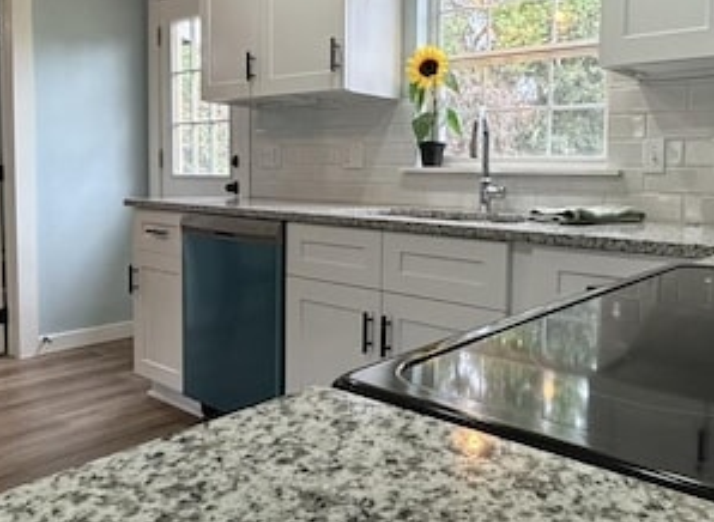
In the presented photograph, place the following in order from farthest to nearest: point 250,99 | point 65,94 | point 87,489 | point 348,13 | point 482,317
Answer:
point 65,94 > point 250,99 > point 348,13 > point 482,317 > point 87,489

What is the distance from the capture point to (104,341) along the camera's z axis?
179 inches

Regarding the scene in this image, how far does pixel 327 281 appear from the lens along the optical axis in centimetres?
234

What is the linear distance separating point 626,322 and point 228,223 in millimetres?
2123

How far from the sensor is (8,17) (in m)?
4.03

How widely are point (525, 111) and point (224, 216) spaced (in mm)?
1323

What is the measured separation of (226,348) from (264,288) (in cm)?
37

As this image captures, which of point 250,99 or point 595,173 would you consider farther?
point 250,99

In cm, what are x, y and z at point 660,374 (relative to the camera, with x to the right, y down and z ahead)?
(29, 11, 58)

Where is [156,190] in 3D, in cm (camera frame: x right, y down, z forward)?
(-131, -51, 464)

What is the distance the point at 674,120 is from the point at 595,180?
36 cm

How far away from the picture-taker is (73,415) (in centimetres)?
328

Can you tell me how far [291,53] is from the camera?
2.95 meters

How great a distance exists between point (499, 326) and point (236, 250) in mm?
2048

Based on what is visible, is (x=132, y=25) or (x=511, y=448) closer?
(x=511, y=448)

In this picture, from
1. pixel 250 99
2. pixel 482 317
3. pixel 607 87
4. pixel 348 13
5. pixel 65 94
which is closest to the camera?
pixel 482 317

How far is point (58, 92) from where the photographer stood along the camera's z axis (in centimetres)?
425

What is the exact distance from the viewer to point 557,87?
2.47 metres

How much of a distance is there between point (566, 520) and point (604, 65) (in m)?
1.85

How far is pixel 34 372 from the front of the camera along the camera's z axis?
13.0 feet

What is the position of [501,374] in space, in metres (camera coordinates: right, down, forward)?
(0.14, 0.10, 0.58)

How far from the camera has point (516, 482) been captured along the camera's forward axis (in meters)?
0.39
